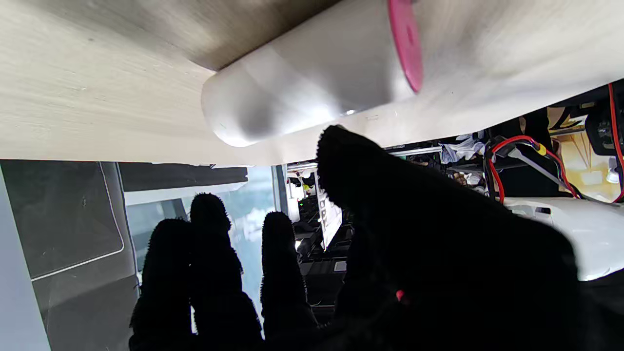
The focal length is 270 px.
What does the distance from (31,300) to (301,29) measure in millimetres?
289

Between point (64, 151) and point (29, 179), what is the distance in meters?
0.134

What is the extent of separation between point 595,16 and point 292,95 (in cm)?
19.8

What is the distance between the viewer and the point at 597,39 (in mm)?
194

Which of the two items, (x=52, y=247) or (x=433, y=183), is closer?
(x=433, y=183)

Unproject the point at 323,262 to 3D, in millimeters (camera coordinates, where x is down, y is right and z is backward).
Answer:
(1536, 379, -4959)

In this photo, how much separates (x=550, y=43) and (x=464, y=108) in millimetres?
215

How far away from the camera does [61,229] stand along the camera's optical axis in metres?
0.389

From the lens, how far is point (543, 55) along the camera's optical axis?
217mm

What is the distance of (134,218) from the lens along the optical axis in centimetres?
52.1

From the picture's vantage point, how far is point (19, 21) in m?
0.090

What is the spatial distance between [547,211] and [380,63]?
0.385 metres

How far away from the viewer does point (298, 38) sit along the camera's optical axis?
0.104 meters

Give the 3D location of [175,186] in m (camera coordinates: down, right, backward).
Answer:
(0.017, -0.317, -0.658)

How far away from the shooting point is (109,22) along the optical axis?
0.326 feet

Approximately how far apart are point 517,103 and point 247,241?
810mm

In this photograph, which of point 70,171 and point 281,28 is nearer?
point 281,28

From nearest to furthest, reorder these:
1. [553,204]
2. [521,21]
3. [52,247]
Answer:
[521,21] → [553,204] → [52,247]

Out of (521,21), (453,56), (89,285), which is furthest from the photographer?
(89,285)

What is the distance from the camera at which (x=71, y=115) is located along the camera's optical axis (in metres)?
0.188

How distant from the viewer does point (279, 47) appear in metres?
0.110

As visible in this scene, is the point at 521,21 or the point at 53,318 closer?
the point at 521,21

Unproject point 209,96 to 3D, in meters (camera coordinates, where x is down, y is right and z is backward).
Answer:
(-0.042, -0.047, -0.135)
